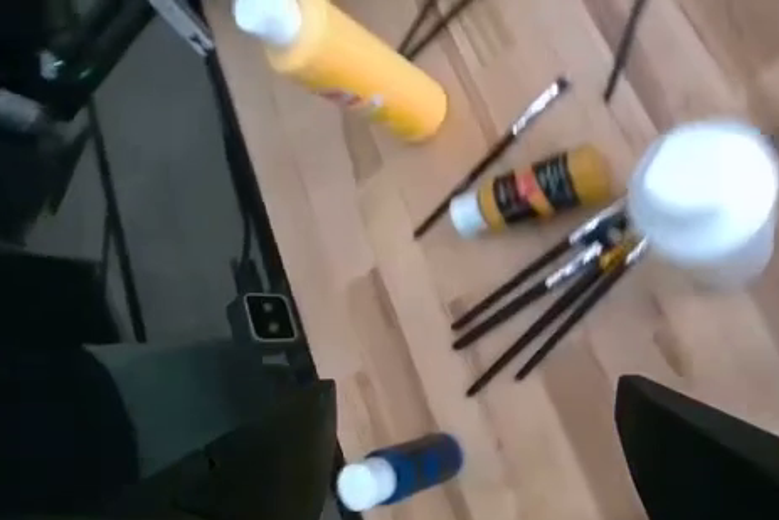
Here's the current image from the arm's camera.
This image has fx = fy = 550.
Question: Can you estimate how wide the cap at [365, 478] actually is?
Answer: 3.3 cm

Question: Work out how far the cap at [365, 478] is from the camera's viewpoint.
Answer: 30.9 cm

